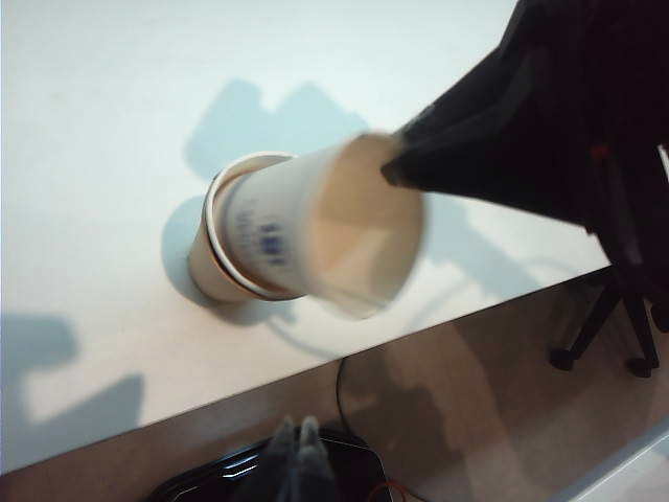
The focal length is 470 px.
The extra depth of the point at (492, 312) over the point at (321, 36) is 47.1 in.
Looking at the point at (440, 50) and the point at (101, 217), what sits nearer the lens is the point at (101, 217).
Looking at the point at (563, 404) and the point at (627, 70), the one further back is the point at (563, 404).
